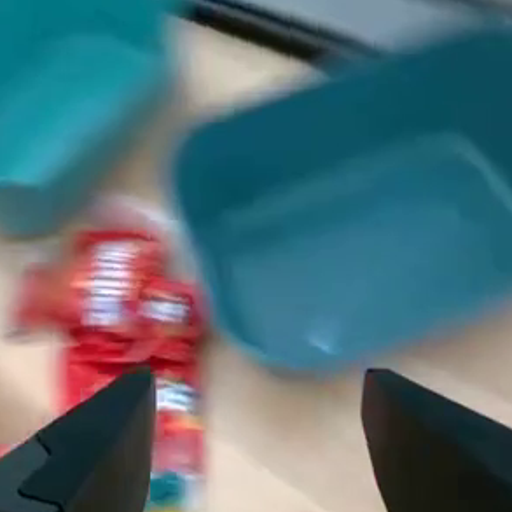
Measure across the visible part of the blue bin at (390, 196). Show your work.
Real span ≈ 14.7 cm
Edges: (366, 64), (465, 321)
Span in pixels = √((465 − 366)² + (321 − 64)²) = 275 px
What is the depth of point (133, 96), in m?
0.368
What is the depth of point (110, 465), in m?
0.073
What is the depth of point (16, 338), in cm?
34.9
